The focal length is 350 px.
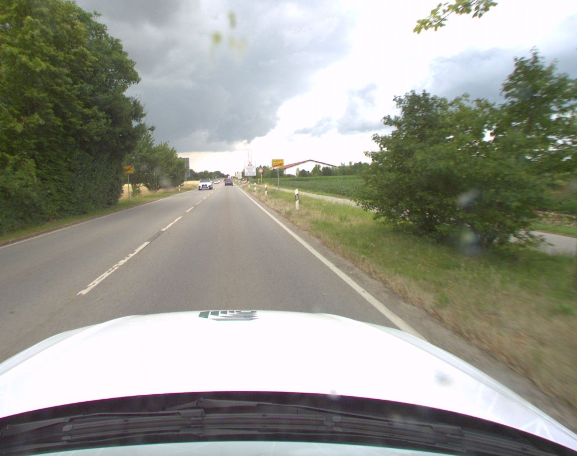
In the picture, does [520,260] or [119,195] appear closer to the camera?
[520,260]

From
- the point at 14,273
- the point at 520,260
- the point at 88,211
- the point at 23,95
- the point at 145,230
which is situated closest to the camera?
the point at 14,273

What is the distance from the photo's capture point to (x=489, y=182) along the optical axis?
19.0 ft

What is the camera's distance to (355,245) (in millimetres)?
7543

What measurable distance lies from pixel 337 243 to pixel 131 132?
52.1ft

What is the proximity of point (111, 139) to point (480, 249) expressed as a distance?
16.0 m

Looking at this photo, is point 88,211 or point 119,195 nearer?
point 88,211

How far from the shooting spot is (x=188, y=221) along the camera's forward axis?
1278 centimetres

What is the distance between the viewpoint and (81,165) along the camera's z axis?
49.0ft

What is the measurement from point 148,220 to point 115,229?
235 centimetres

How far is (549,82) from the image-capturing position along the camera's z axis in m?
5.91

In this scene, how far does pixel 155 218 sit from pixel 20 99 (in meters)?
6.75

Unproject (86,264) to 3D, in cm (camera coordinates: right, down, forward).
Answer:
(-372, 70, 609)

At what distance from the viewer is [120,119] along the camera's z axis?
56.0 ft

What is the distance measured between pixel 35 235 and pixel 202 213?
7.09m

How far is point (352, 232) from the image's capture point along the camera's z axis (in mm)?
9450

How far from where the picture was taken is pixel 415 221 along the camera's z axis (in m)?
9.05

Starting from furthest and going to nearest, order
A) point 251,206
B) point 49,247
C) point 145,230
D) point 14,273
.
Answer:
point 251,206
point 145,230
point 49,247
point 14,273

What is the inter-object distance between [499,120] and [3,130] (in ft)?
49.1

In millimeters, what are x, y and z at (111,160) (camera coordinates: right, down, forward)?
(-11077, -4035, 20225)

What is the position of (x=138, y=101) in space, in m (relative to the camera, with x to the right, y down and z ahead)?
(-8.30, -6.85, 17.74)

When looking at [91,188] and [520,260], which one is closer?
[520,260]

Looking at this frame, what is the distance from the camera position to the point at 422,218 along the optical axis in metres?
8.35
